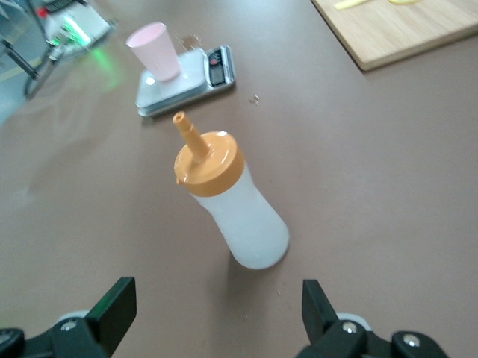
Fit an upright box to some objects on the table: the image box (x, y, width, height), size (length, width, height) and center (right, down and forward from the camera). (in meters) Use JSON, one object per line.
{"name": "white squeeze bottle", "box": [173, 112, 116, 157], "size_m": [0.053, 0.051, 0.186], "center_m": [0.002, 0.027, 0.262]}

